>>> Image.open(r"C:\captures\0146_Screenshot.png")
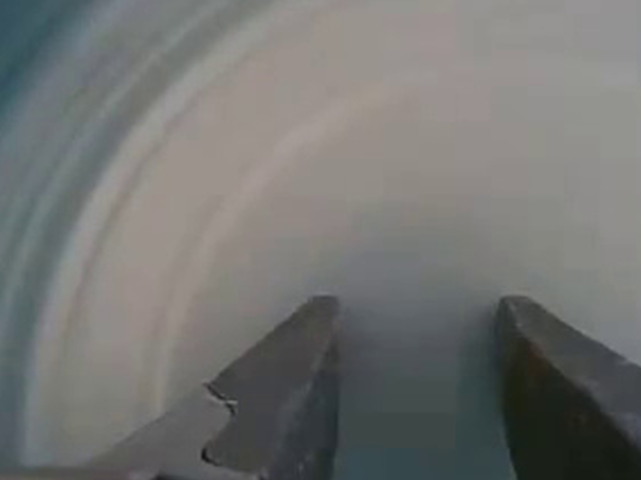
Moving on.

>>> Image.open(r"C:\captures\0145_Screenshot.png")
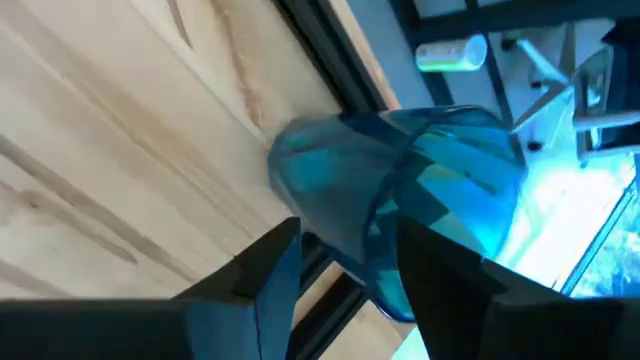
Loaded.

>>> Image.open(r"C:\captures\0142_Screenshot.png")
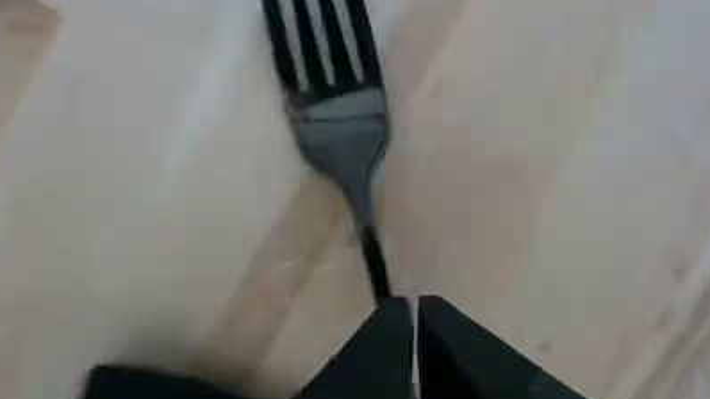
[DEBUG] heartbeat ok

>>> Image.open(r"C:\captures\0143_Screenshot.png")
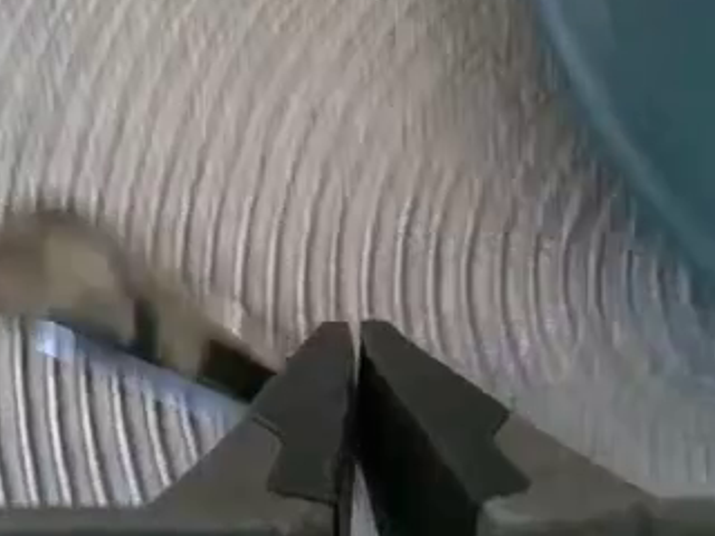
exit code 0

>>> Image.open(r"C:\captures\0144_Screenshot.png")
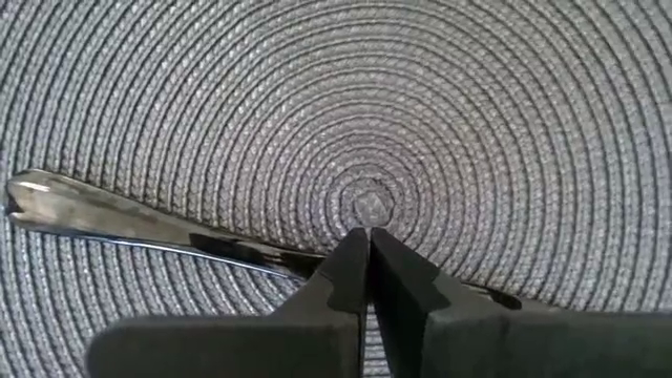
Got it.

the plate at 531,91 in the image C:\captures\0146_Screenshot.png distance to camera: 11.7 cm
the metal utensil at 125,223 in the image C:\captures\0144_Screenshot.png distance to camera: 11.5 cm
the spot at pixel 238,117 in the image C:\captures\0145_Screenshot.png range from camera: 19.8 cm
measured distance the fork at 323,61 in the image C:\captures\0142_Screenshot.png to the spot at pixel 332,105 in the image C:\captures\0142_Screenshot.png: 1.1 cm
